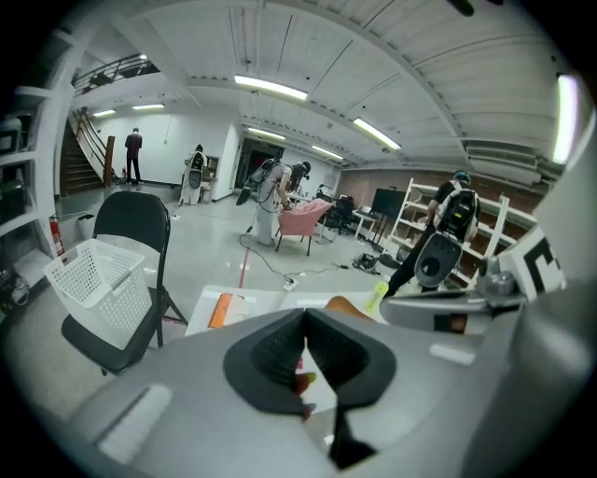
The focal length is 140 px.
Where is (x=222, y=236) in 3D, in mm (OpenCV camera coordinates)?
(-1191, -39, 1918)

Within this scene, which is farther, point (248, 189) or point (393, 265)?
point (393, 265)

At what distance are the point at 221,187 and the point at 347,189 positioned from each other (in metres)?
4.875

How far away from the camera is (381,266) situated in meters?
2.571

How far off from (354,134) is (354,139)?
326mm

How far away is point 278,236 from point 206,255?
1327 millimetres

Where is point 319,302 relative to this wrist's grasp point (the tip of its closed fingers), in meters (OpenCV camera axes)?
(0.074, 0.261, 0.546)

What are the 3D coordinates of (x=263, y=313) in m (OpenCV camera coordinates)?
(-0.157, 0.295, 0.512)

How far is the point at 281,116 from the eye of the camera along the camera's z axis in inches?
126.94

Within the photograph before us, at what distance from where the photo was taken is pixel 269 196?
1.870m

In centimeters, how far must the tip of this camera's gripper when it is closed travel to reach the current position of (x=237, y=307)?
42.1

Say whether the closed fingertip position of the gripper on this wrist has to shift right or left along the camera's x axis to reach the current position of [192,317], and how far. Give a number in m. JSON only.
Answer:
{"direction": "left", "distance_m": 0.391}

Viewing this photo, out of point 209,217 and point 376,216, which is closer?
point 209,217

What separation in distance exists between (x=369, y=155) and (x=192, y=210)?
18.193ft

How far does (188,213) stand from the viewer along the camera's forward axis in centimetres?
234.3

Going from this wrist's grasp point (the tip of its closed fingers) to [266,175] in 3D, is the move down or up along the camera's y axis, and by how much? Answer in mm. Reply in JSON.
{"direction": "up", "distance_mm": 907}

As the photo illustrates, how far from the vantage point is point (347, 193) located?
18.870 ft

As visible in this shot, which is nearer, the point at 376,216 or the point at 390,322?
the point at 390,322

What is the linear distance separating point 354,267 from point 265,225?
1.548 metres

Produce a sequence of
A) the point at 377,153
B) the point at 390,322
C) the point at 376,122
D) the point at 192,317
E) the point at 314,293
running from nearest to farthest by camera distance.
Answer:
1. the point at 390,322
2. the point at 192,317
3. the point at 314,293
4. the point at 376,122
5. the point at 377,153

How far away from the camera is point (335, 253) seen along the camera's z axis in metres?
2.540

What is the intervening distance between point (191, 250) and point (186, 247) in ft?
0.327

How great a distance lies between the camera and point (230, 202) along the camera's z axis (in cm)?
413.9

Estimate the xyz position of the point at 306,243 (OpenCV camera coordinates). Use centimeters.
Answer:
(6.6, 7.3, 261.6)

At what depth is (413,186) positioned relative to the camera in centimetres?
254.7

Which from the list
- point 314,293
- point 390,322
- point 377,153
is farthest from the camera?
point 377,153

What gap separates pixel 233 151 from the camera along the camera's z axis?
404.5 cm
